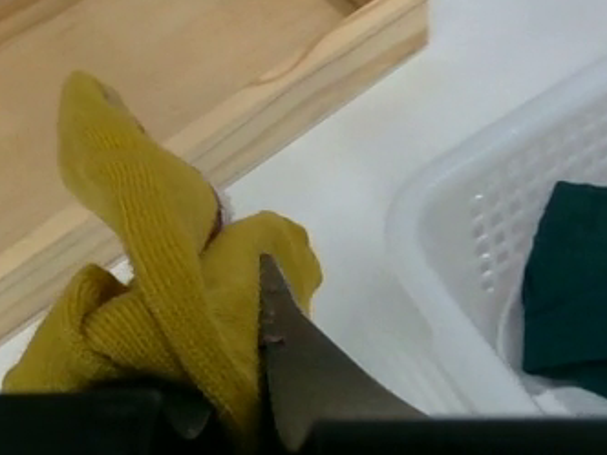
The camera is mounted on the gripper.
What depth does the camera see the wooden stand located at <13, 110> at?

Roughly 49.1 cm.

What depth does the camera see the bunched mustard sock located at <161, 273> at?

Roughly 8.7 cm.

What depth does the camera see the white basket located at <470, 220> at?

Roughly 32.1 cm.

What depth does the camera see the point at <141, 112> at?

Roughly 47.3 cm.

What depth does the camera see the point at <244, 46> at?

Roughly 48.9 cm.

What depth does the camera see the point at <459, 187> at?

Roughly 30.7 cm.

